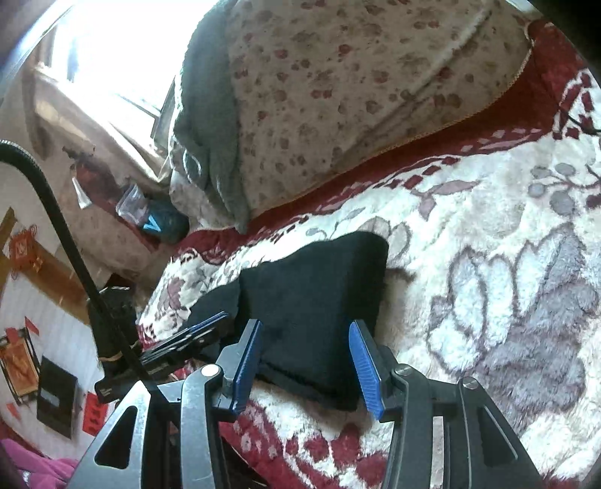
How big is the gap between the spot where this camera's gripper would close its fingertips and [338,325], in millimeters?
27

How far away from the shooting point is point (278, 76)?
37.8 centimetres

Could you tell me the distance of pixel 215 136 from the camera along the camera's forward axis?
53.9 centimetres

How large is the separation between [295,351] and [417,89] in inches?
15.47

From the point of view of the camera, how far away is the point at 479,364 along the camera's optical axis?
9.6 cm

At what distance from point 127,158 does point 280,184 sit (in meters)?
0.977

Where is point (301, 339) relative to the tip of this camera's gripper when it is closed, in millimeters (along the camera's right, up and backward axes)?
(-2, -17, -37)

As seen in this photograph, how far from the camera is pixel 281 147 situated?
47.0 centimetres

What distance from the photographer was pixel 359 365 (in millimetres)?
92

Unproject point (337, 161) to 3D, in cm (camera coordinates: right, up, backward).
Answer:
(6.7, 20.2, -41.0)

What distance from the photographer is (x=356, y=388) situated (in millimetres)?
137

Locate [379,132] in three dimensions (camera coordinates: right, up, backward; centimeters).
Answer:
(13.1, 22.8, -33.3)

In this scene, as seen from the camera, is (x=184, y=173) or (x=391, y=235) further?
(x=184, y=173)

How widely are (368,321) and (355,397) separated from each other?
0.053 metres

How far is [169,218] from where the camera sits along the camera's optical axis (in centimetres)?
111.2

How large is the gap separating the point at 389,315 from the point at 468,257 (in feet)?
0.249

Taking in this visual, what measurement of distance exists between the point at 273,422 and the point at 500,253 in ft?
0.812

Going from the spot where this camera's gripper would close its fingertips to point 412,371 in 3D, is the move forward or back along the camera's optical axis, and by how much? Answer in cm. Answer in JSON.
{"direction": "back", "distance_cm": 5.7}

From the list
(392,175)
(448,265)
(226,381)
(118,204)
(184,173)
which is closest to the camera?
(226,381)

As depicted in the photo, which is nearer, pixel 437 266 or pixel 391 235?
pixel 437 266

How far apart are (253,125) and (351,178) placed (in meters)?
0.307

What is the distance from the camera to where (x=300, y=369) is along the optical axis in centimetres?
15.0

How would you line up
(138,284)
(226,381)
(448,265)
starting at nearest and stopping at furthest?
(226,381) < (448,265) < (138,284)

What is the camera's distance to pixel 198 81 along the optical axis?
1.411ft

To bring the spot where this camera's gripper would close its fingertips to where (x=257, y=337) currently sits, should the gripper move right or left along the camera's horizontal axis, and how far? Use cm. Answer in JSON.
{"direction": "left", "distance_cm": 2.3}

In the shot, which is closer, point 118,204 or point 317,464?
point 317,464

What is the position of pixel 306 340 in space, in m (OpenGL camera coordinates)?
(0.002, -0.053, -0.161)
